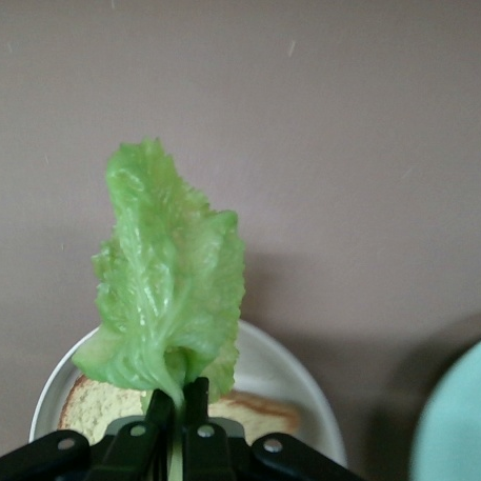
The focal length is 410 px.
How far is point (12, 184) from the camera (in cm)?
31.0
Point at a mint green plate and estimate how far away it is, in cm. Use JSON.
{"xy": [478, 449], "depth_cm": 23.7}
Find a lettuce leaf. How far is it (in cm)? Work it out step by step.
Pixel: (169, 265)
Opposite edges: (149, 390), (186, 183)
Size in the image = √((186 − 149)² + (390 − 183)²) = 210 px
Physical size ≈ 7.6 cm
Distance = focal length × physical size ÷ size in the image = 410 × 7.6 ÷ 210 = 14.8 cm
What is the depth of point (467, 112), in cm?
25.6
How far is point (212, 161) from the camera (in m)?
0.28
